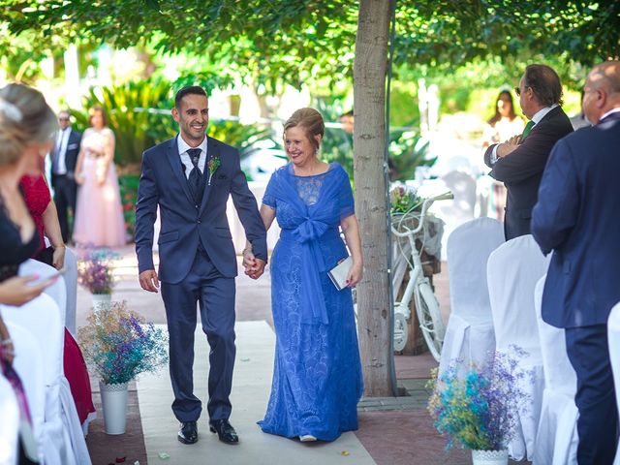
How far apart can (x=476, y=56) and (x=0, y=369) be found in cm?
843

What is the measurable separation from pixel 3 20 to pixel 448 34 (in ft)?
15.4

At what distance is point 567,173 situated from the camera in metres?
4.64

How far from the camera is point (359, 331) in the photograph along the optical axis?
7344 mm

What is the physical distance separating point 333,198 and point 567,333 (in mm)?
1962

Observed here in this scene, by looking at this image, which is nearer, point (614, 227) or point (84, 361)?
point (614, 227)

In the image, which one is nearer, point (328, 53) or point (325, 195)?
point (325, 195)

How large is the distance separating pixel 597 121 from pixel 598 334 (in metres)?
0.95

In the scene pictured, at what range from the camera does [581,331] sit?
475 centimetres

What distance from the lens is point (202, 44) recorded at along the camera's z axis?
8977 mm

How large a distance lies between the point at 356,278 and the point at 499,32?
4.74m

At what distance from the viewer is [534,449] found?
216 inches

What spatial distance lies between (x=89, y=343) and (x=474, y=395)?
257 cm

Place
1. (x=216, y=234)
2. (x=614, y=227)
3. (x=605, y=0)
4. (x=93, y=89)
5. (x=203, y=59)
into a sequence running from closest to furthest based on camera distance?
1. (x=614, y=227)
2. (x=216, y=234)
3. (x=605, y=0)
4. (x=93, y=89)
5. (x=203, y=59)

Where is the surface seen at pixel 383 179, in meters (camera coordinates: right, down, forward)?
(0.50, -0.36, 7.25)

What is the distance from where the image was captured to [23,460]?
3.76 m

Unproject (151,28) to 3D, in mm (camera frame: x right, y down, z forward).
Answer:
(-1293, -1665, 8633)

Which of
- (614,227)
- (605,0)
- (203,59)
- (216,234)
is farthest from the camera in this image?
(203,59)

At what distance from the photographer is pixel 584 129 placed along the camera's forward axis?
4707 mm

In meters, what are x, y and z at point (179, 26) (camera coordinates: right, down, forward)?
(-1.06, -1.68, 8.62)

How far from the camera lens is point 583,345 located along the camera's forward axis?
4.75 meters

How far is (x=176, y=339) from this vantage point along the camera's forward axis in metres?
6.20
